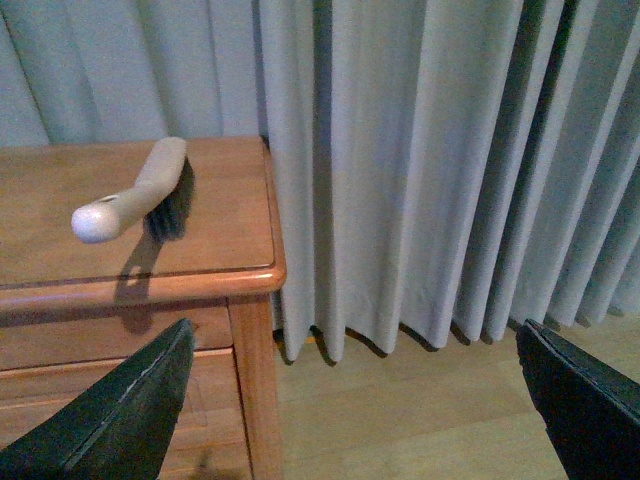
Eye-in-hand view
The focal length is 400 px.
Seen from the camera, the point at <296, 451> lies at a depth of seventy-six centimetres.
Seen from the camera, the point at <28, 92> lies at a depth of fifty-nine centimetres.
The point at <1, 149> is at a depth of sixty-two centimetres.
In terms of distance to the camera, between the point at <615, 80> and the point at <48, 398> the larger belongs to the point at <615, 80>.
The straight-line distance between the point at <1, 149> and the point at <28, 92> is eleven centimetres.
